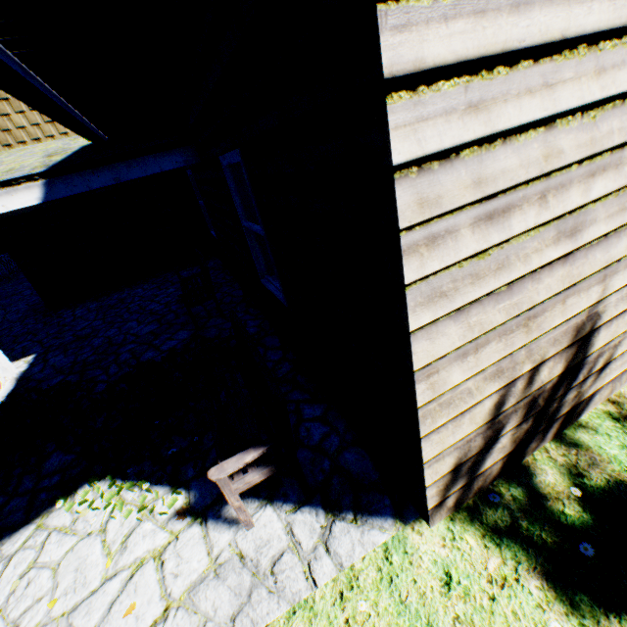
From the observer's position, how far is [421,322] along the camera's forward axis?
141cm

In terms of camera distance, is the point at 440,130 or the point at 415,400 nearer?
the point at 440,130

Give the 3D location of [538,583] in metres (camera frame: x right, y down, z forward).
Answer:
(1.30, 1.56, 1.81)

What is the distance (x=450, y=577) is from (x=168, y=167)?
5865mm

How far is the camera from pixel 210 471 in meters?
2.13

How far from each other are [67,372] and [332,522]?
18.0ft

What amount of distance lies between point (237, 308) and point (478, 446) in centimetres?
499

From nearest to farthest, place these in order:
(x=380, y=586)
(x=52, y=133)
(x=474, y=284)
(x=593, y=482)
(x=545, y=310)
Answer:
(x=474, y=284), (x=545, y=310), (x=380, y=586), (x=593, y=482), (x=52, y=133)

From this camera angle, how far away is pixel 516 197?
138 cm

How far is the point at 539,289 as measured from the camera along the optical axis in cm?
170

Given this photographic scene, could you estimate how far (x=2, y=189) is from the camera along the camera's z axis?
425 cm

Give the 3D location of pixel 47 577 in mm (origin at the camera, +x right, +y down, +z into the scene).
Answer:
(-2111, 2096, 2488)

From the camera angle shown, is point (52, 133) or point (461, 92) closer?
point (461, 92)

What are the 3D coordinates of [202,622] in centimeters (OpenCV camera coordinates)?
(-71, 198, 201)

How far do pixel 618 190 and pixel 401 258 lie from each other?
144cm

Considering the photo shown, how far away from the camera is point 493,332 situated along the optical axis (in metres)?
1.67

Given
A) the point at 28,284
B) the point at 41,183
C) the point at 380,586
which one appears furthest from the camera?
the point at 28,284

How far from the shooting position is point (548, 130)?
1.32 meters

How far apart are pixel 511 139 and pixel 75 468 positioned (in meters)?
4.71

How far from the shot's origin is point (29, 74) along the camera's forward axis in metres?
2.50

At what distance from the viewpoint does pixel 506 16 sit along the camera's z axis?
1.06 m

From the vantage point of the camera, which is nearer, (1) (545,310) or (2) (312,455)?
(1) (545,310)

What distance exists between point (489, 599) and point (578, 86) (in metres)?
2.63
